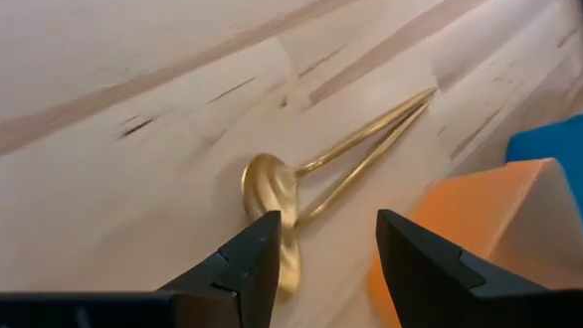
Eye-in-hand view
Estimate the distance from the camera to the point at x=171, y=211. Answer in cm. Digits only.
Answer:
13.9
Guess how far the point at x=571, y=246 is from the lens. Answer in cm. Digits only.
Answer:
20.3
From this vantage point, how far off is the point at x=506, y=59 (cm)? Digits only.
Answer:
29.4
